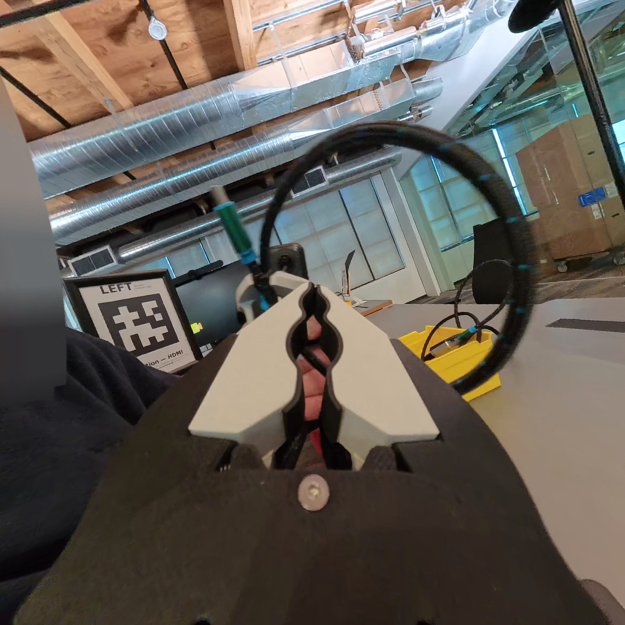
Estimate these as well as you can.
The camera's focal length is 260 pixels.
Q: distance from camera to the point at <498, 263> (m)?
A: around 1.26 meters
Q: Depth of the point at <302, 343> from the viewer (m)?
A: around 0.11 meters
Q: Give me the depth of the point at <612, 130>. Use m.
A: around 1.31 meters
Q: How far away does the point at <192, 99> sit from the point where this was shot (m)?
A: around 2.30 meters
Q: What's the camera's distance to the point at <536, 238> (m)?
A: around 3.54 meters
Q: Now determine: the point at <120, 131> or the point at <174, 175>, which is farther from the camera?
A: the point at <174, 175>
